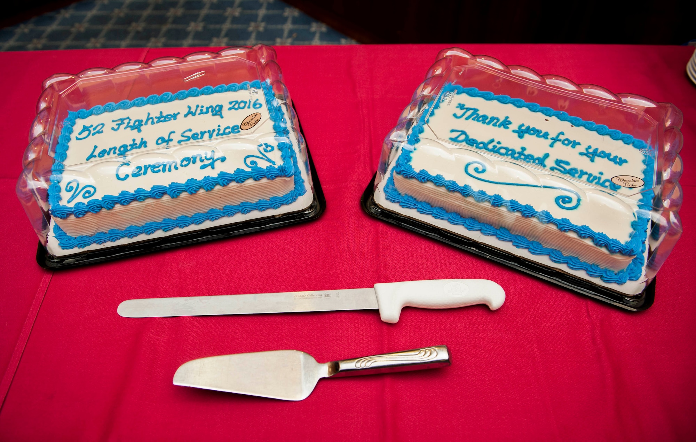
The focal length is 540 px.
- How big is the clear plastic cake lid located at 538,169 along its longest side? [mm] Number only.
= 335
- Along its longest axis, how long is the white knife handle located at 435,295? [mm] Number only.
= 131
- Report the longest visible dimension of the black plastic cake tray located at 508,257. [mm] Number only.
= 337
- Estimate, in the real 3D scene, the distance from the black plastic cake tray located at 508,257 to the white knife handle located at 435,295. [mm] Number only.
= 106
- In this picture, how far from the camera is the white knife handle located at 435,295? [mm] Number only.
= 554
